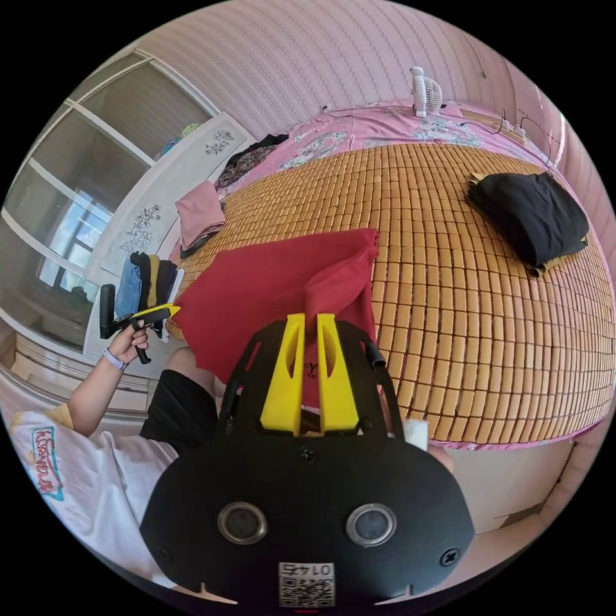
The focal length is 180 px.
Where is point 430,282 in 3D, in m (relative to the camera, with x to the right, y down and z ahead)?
(0.210, -0.054, 0.270)

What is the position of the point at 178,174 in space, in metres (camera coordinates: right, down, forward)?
(-1.007, -1.066, 0.905)

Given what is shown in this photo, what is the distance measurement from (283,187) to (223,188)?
768 mm

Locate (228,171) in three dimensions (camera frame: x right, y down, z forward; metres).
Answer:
(-0.614, -1.077, 1.029)

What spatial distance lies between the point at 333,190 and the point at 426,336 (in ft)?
1.593

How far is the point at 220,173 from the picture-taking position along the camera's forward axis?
46.49 inches

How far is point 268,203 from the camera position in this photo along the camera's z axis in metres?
0.613

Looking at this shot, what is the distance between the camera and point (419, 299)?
270 mm

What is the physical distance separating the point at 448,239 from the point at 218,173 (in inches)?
69.65

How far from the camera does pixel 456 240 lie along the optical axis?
266 millimetres

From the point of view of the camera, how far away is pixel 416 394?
0.744 ft

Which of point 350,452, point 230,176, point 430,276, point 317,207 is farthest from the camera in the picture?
point 230,176

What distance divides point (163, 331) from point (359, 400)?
95.8cm

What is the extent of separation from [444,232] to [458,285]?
0.124 m

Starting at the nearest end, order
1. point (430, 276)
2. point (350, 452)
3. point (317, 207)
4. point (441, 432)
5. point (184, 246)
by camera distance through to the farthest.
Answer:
1. point (350, 452)
2. point (441, 432)
3. point (430, 276)
4. point (317, 207)
5. point (184, 246)

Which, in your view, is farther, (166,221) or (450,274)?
(166,221)

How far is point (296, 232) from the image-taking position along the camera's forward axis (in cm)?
47.2

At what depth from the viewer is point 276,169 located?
743 millimetres

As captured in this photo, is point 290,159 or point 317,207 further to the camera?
point 290,159

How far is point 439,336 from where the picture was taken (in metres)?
0.240

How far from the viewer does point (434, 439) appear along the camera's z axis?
19.3 cm

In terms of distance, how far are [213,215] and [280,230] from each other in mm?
427

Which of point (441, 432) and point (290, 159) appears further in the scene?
point (290, 159)
